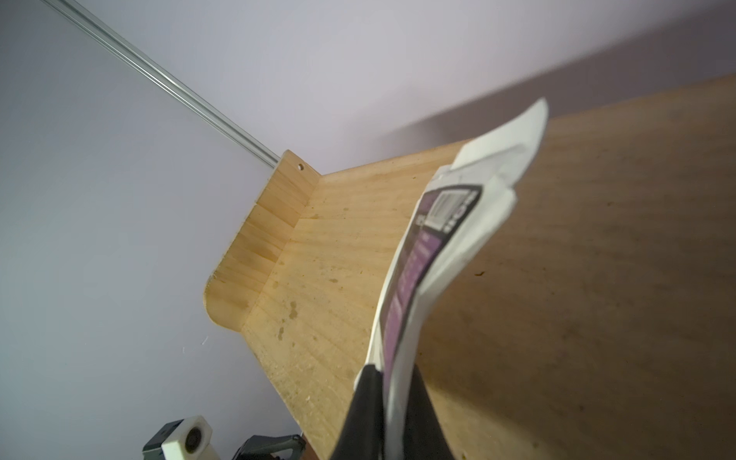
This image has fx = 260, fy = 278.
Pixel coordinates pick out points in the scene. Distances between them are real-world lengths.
range pixel (368,246) to pixel (633,428) - 16 centimetres
pixel (633,428) vs pixel (317,179) farther - pixel (317,179)
distance camera to pixel (216,238) - 68 centimetres
viewer distance to pixel (368,246) - 21 centimetres
lens-to-pixel (308,249) distance - 28 centimetres
distance camera to pixel (476,55) - 28 centimetres
pixel (119,90) observed depth - 55 centimetres
